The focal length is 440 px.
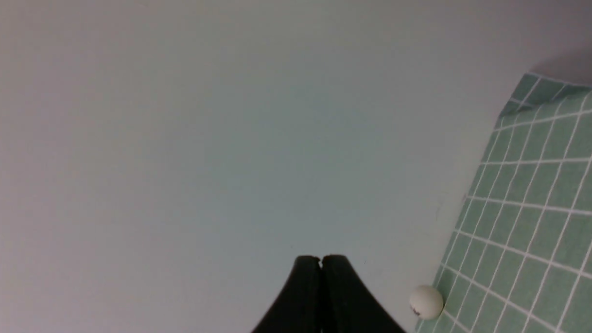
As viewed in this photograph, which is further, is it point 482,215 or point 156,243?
point 156,243

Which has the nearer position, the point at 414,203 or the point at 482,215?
the point at 482,215

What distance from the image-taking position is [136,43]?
1.631ft

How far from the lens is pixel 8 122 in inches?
19.62

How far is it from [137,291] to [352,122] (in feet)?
1.057

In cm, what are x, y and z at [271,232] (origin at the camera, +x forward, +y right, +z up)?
(52.5, -2.9, -7.9)

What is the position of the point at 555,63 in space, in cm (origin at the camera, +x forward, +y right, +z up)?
(52.4, 31.0, 12.3)

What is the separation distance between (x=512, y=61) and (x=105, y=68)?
0.469 metres

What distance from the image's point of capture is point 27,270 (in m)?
0.515

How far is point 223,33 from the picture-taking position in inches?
19.75

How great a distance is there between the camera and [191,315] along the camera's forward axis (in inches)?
20.88

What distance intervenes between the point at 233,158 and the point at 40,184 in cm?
21.7

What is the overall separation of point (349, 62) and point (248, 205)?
205mm

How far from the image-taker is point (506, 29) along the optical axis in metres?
0.521

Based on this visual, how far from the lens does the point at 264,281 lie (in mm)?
530

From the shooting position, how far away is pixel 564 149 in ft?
1.248

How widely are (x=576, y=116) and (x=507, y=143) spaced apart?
0.339ft

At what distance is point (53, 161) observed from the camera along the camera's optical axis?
1.653 feet

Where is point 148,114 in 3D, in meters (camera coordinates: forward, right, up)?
(0.504, -0.166, 0.059)

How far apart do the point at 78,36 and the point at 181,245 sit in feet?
0.848

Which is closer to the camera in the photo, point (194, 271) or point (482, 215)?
point (482, 215)
